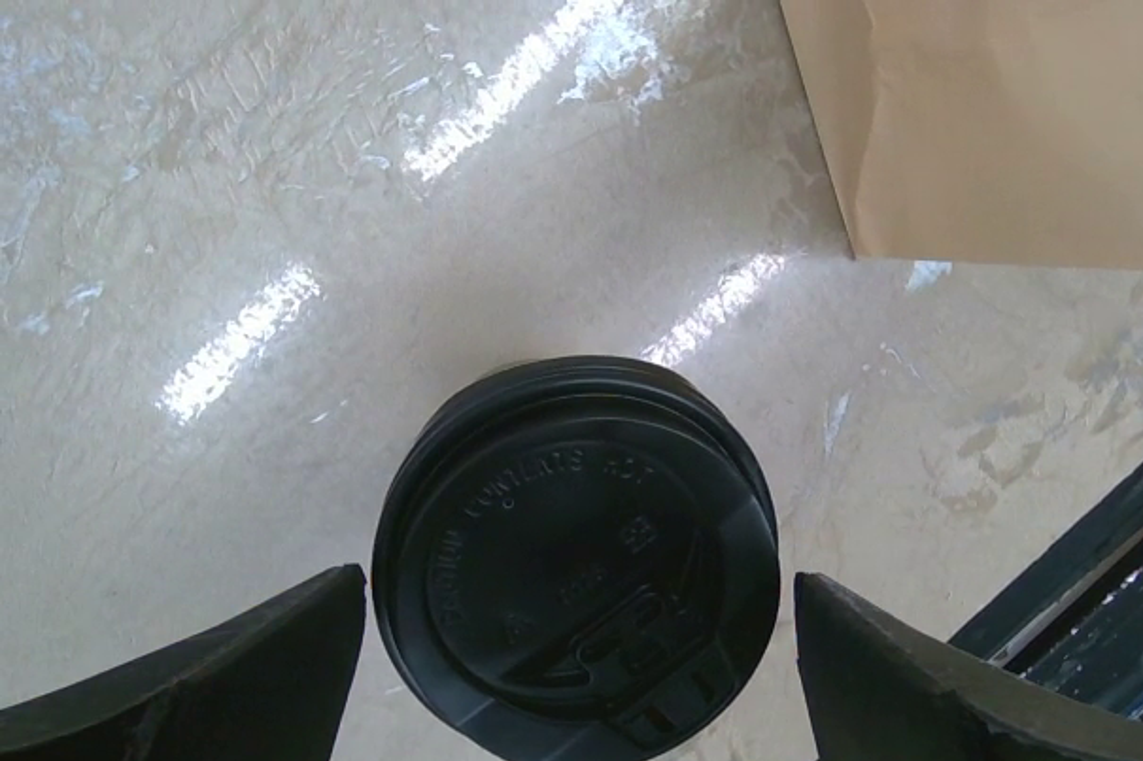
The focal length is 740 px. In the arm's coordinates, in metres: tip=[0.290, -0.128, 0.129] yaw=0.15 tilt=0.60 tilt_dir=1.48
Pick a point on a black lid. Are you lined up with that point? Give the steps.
Black lid: at (577, 576)
Going straight down, the gripper lands at: (575, 580)
Offset right in the image ≈ -0.001 m
Offset up in the image ≈ 0.001 m
Image right, in the arm's axes = (cos(yaw), sin(yaw)) = (cos(0.15), sin(0.15)) = (0.989, 0.149)
Image up, in the arm's axes = (-sin(yaw), cos(yaw)) = (-0.149, 0.989)
Move = offset right × image right + offset up × image up = -0.001 × (0.989, 0.149) + 0.001 × (-0.149, 0.989) = (-0.001, 0.001) m
Target = tip + move = (0.290, -0.128) + (-0.001, 0.001) = (0.289, -0.127) m
Distance to move = √((-0.001)² + 0.001²) = 0.001 m
Lined up (within 0.02 m)? 0.001 < 0.02, so yes
